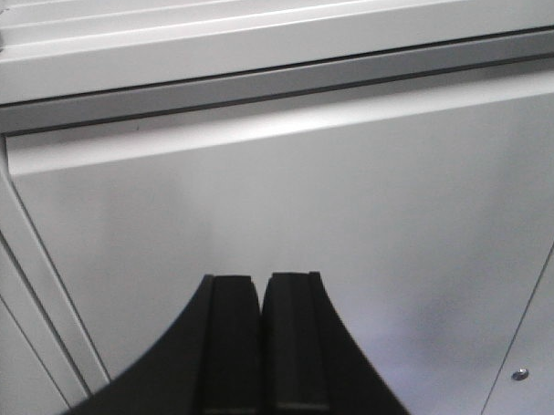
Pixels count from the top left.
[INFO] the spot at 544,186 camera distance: 37.6 centimeters
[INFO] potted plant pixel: Not found
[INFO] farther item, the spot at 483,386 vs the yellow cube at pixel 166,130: No yellow cube in this image
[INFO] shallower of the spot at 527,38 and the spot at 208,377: The spot at 208,377
